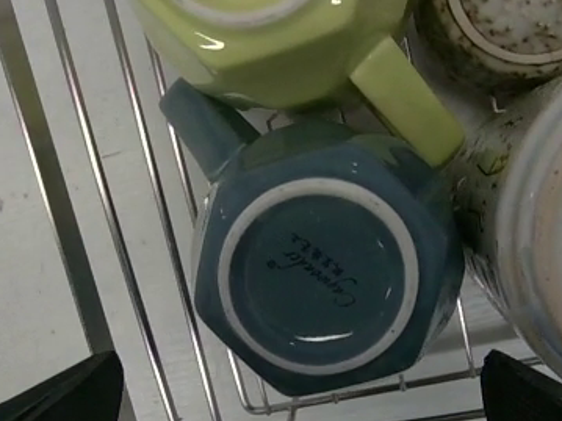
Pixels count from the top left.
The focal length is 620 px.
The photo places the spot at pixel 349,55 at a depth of 159 millimeters.
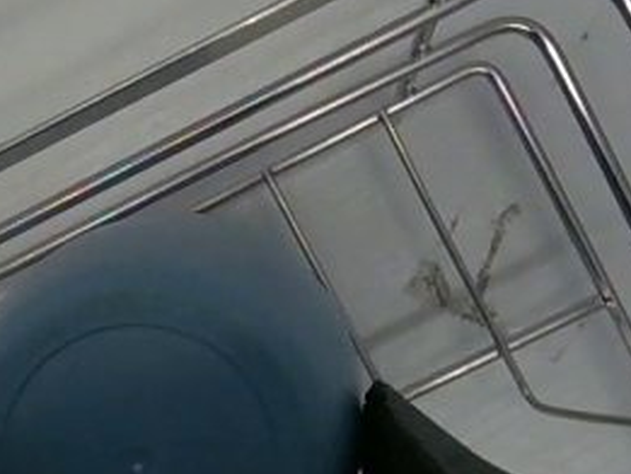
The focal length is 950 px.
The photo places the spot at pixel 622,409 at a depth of 265 millimeters.
